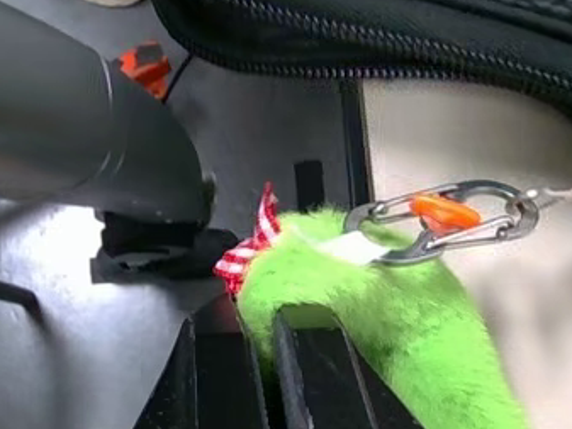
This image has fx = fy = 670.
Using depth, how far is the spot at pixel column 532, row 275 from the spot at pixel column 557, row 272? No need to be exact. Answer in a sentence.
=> It comes to 5 millimeters.
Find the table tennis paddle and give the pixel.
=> I'd need a view that shows the table tennis paddle, and this one doesn't.
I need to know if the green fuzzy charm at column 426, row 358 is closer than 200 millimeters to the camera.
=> yes
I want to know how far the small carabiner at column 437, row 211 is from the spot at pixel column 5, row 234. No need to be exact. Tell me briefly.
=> Estimated: 877 millimeters.
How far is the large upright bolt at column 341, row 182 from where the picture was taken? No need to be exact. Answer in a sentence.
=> I can't answer that: there isn't a large upright bolt in the photo.
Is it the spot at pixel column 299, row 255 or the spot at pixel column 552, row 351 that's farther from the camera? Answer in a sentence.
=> I think the spot at pixel column 552, row 351.
